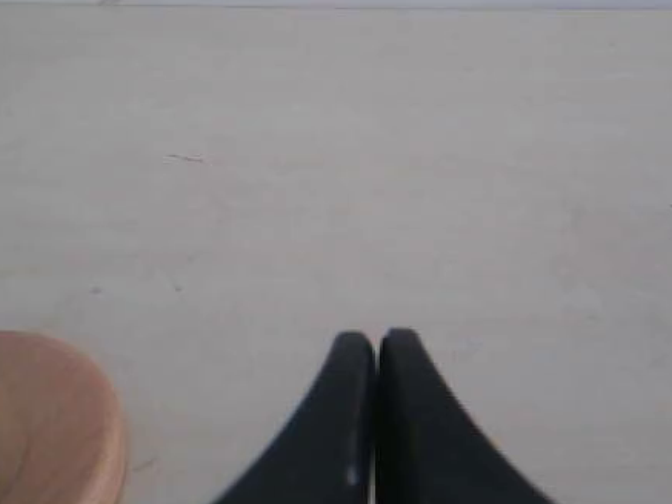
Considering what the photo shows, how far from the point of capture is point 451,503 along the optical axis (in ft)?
0.24

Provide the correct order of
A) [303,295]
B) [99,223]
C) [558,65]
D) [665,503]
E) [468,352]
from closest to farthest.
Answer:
1. [665,503]
2. [468,352]
3. [303,295]
4. [99,223]
5. [558,65]

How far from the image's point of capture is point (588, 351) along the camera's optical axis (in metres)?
0.33

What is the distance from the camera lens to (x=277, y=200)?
0.43 meters

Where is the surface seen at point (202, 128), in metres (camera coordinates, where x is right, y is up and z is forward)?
(-0.087, 0.081, 0.495)

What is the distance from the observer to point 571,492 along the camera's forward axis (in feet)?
0.92

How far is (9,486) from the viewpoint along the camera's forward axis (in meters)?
0.28

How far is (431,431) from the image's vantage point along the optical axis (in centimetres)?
8.8

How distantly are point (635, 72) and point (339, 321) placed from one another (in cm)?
32.4

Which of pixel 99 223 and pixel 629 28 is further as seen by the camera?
pixel 629 28

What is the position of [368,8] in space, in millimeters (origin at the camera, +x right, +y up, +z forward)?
(28, 211, 643)

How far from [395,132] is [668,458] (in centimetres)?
26.1

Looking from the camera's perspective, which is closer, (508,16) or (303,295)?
(303,295)

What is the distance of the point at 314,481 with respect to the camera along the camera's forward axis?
0.256ft

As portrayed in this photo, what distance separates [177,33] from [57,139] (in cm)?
17.1

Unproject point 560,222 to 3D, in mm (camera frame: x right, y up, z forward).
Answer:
(121, 16, 402)

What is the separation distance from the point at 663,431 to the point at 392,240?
0.518 ft

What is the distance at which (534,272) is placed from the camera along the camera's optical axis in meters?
0.37

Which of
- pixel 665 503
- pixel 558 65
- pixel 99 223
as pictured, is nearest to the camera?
pixel 665 503

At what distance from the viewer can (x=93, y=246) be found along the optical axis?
15.90 inches

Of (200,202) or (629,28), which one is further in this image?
(629,28)

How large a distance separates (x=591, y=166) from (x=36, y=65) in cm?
40.8

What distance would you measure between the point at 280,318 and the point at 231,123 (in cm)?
18.7
